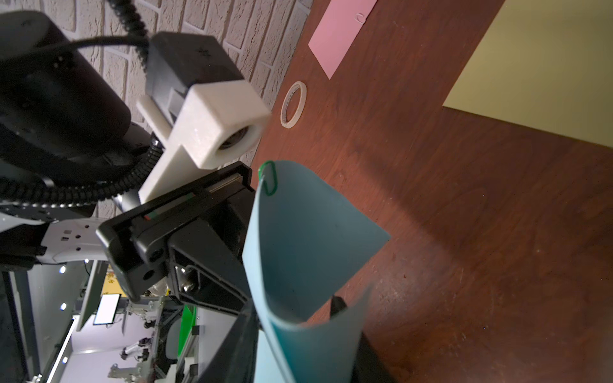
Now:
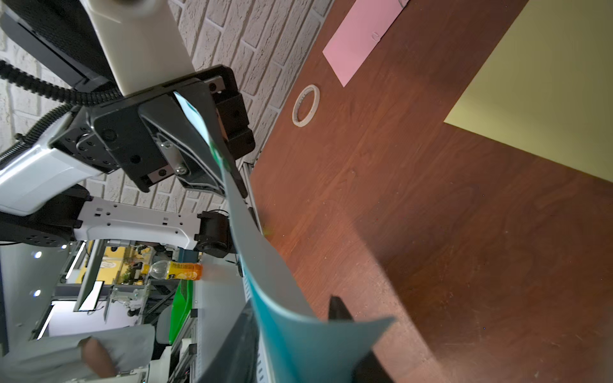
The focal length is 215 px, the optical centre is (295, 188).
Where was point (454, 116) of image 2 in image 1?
[455, 96]
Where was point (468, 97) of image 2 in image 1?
[472, 71]
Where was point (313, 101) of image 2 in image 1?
[299, 99]
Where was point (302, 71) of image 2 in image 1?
[290, 68]
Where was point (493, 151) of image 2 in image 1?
[511, 137]
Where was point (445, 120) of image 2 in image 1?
[444, 103]
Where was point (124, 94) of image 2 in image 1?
moved
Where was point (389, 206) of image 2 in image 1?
[381, 215]
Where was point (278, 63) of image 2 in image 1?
[266, 63]
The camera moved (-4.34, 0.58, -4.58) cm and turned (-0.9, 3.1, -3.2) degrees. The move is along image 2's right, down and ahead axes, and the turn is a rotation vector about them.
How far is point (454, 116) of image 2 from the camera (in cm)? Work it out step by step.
In image 1: (455, 96)
Lens distortion: small, but non-square pixels can throw off triangulation
Depth ≈ 23.2 cm
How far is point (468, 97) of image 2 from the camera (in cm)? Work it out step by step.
In image 1: (472, 71)
Lens distortion: small, but non-square pixels can throw off triangulation
Depth ≈ 22.5 cm
